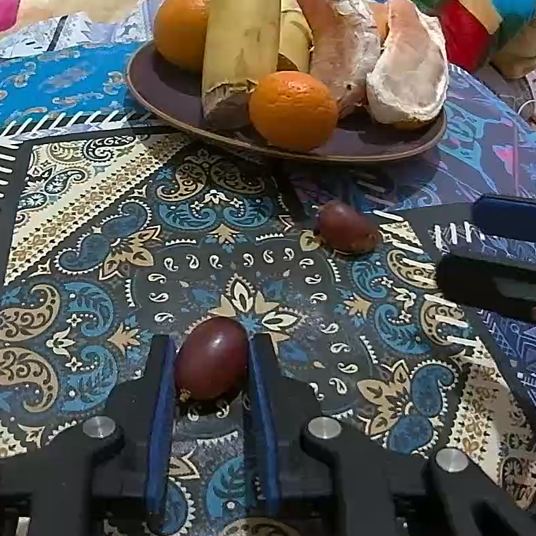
1. Given the small dark red fruit at pixel 210,367 and the long yellow-green fruit at pixel 244,6, return the one farther from the camera.
The long yellow-green fruit
2. Width of the orange at pixel 293,110 please. [centimeters]
3.6 cm
3. Q: distance between the brown plate at pixel 164,89 and the long yellow-green fruit at pixel 244,6, in centimeters?
7.2 cm
4. Of the two, the brown plate and the orange at pixel 293,110, which one is farther back?
The brown plate
